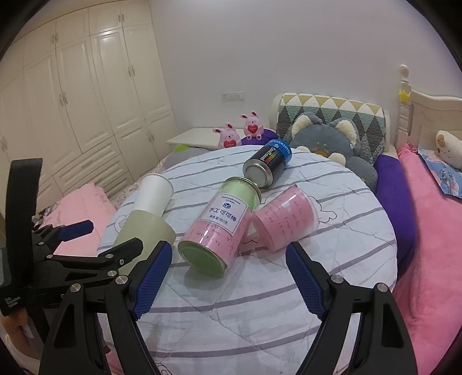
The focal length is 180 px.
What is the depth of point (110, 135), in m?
1.459
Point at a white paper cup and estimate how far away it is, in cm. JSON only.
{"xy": [156, 189], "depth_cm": 30.6}
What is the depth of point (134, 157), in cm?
175.6
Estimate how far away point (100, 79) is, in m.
1.121
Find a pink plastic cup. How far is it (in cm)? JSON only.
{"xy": [289, 218], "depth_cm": 19.9}
